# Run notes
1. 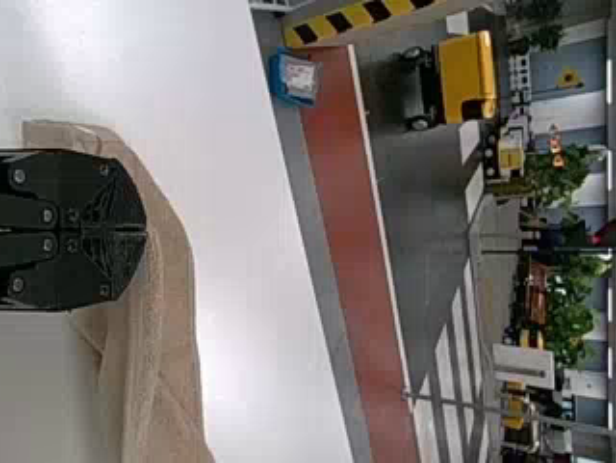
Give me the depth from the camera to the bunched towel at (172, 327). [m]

0.4

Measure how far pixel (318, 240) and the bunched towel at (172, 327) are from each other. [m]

2.0

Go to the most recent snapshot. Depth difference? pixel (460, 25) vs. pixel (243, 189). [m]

6.5

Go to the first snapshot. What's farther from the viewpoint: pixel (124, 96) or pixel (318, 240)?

pixel (318, 240)

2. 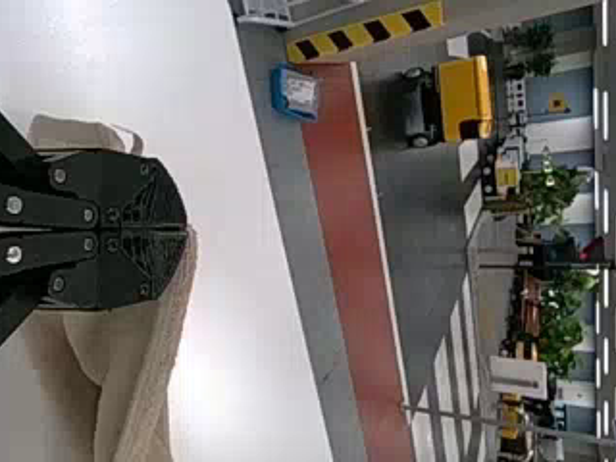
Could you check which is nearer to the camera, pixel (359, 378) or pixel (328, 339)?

pixel (328, 339)

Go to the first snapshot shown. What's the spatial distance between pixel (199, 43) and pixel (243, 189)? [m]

0.2

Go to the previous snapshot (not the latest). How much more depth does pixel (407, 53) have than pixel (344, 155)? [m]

1.2

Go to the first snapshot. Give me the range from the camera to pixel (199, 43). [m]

0.5

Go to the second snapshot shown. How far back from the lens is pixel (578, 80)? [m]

11.9

